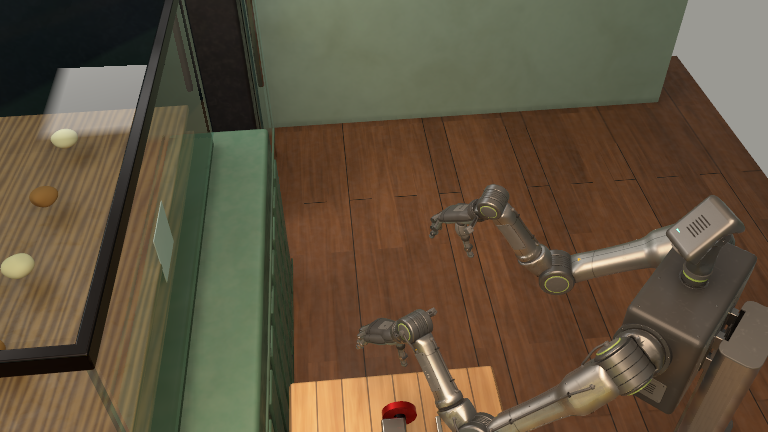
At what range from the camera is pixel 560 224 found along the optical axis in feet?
13.146

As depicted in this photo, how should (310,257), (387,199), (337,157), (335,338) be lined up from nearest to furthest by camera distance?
(335,338) → (310,257) → (387,199) → (337,157)

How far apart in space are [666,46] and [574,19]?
667 millimetres

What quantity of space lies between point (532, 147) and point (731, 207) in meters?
1.178

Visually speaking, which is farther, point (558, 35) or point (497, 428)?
point (558, 35)

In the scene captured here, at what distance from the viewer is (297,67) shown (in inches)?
173.26

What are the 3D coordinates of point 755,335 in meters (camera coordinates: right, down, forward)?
(0.878, 0.283, 1.718)

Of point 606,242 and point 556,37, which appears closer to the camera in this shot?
point 606,242

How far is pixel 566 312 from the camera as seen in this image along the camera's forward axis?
3.557 m

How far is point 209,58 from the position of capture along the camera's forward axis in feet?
10.815

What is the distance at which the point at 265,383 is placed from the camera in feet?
7.532

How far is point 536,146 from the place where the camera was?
4514 mm

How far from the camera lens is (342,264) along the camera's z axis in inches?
149.85

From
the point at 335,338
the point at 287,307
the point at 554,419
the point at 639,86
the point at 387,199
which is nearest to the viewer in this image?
the point at 554,419

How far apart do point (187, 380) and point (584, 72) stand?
3388mm

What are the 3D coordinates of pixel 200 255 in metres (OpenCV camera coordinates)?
(-0.640, 0.138, 2.534)

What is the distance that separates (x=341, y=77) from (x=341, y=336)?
1.752 metres

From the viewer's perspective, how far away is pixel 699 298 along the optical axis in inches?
67.08

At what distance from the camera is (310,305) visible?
11.834 feet

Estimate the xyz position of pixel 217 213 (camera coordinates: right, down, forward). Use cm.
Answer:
(-62.0, -0.9, 270.8)

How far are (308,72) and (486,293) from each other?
1778 mm

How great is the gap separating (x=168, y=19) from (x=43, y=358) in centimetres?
125.9

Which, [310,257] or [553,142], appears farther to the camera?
[553,142]
